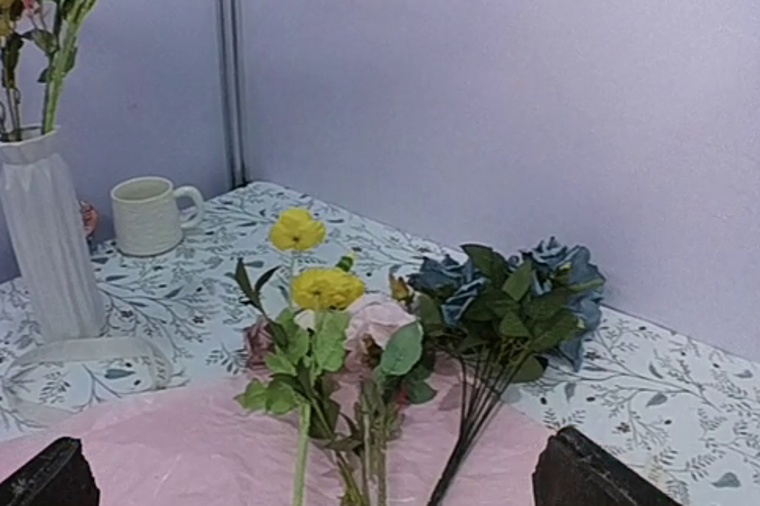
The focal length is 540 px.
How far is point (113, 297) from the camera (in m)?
0.635
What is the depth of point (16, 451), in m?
0.400
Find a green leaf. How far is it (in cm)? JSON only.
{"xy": [402, 352], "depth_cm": 45.5}
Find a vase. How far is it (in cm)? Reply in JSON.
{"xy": [35, 183], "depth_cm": 46.9}
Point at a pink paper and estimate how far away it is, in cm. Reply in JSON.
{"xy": [192, 473], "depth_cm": 38.9}
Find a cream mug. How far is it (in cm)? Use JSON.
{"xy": [151, 227], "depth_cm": 71.5}
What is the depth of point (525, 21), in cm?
55.0
